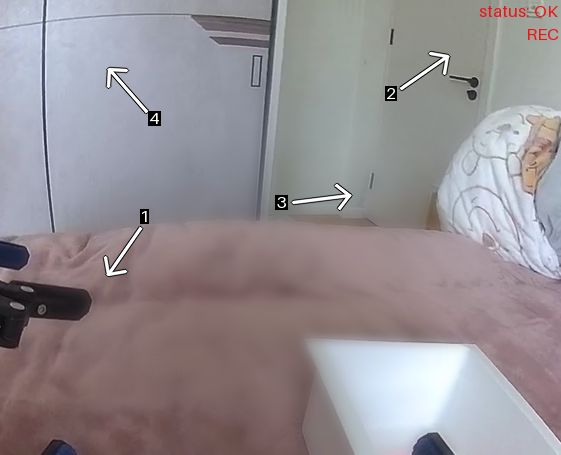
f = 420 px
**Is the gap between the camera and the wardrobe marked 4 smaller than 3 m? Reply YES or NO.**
YES.

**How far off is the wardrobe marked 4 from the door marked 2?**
Roughly 1.60 m.

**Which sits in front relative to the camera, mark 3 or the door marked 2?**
The door marked 2.

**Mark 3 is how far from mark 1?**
Roughly 2.38 m.

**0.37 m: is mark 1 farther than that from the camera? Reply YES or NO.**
YES.

